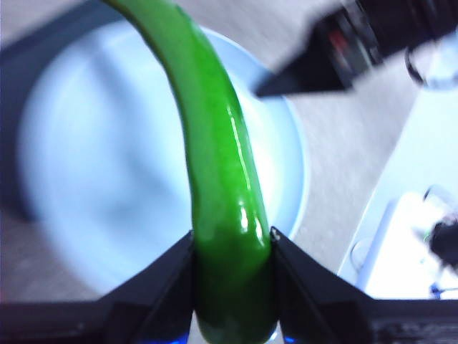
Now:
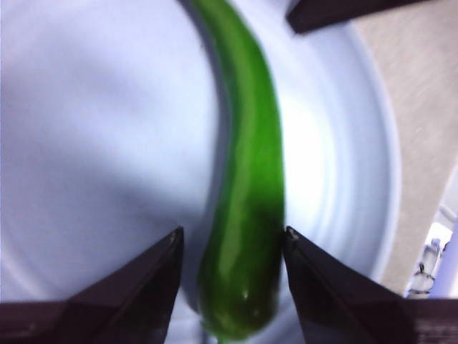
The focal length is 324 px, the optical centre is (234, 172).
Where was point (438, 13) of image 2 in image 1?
[364, 93]
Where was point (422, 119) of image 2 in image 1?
[348, 166]
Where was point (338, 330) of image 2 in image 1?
on the gripper
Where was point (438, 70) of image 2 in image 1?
[361, 133]
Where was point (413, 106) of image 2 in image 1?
[342, 156]
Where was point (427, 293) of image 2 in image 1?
hidden
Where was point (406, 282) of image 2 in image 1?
hidden
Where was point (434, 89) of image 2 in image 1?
[357, 146]
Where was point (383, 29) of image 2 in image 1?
[324, 101]
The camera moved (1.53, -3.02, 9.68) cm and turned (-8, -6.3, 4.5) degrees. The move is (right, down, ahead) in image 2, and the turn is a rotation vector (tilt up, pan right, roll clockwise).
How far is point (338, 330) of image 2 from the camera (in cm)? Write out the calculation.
In image 1: it moves with the camera, so can't triangulate
Depth ≈ 8.3 cm
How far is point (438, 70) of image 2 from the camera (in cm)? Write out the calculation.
In image 1: (361, 133)
Lens distortion: small
Corrected for the turn = (361, 133) rotated by (8, 6.3, -4.5) degrees = (403, 70)
Parallax in x = 403 − 438 = -35 px
Pixels from centre = 403 − 234 = 169 px
Depth = (focal length × move right − pixels from centre × move ahead) ÷ parallax = (324 × 1.53 − 169 × 9.68) ÷ (-35) = (495.72 − 1635.92) ÷ (-35) = -1140.2 ÷ (-35) = 32.6 cm
